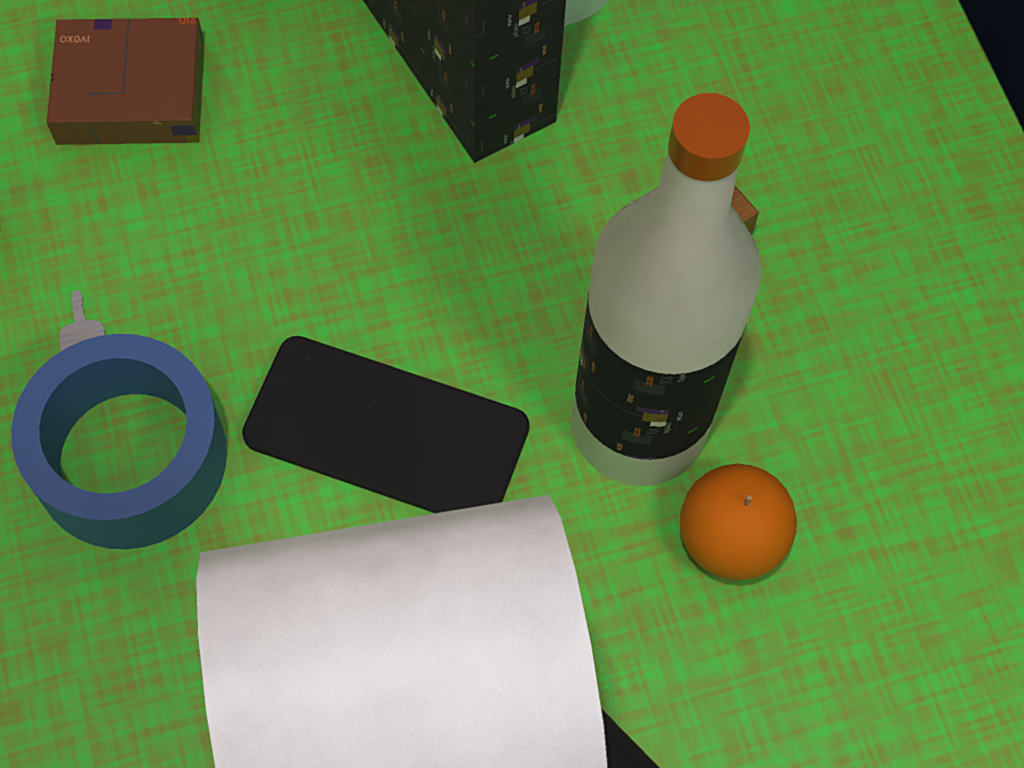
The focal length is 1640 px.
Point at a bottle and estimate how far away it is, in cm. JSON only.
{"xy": [667, 305], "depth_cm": 71.2}
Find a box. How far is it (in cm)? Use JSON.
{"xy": [126, 81], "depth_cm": 96.2}
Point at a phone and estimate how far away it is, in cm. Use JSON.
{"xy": [384, 428], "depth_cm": 89.6}
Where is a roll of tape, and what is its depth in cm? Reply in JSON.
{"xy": [98, 383], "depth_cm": 88.7}
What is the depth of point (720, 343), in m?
0.740
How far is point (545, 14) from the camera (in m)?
0.879
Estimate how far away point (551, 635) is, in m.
0.491
